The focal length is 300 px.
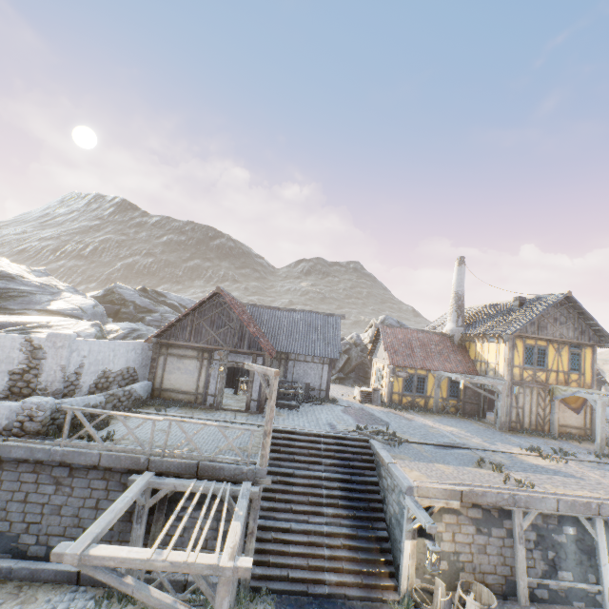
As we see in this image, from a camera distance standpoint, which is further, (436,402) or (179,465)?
(436,402)

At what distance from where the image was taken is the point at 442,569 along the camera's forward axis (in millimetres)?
9227

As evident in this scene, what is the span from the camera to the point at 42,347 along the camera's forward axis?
10414 millimetres

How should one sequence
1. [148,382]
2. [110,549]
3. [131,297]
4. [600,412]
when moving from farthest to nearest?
1. [131,297]
2. [600,412]
3. [148,382]
4. [110,549]

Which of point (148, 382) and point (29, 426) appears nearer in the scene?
point (29, 426)

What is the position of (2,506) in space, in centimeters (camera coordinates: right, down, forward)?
(-863, 577, 870)

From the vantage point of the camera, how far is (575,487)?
1099 centimetres

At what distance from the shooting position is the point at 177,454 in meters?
9.22

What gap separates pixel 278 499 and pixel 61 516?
650cm

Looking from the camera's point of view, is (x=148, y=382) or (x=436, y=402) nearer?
(x=148, y=382)

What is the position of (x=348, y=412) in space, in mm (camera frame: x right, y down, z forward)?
(2643, 6451, 18188)

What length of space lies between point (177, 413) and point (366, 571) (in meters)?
9.45

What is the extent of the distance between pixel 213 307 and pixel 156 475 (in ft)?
26.1

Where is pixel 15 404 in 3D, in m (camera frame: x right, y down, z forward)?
(-8.89, 3.09, 9.38)

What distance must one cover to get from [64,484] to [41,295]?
19181 millimetres

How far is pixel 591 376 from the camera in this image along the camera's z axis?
63.4 feet

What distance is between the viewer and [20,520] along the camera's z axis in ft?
28.4

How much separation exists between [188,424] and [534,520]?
12.6 m

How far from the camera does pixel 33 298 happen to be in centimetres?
2172

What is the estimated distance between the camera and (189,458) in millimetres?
9320

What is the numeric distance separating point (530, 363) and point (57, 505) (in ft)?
78.3

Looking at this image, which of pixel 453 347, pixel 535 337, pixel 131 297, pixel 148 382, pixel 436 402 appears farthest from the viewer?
pixel 131 297

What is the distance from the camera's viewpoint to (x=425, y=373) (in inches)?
858
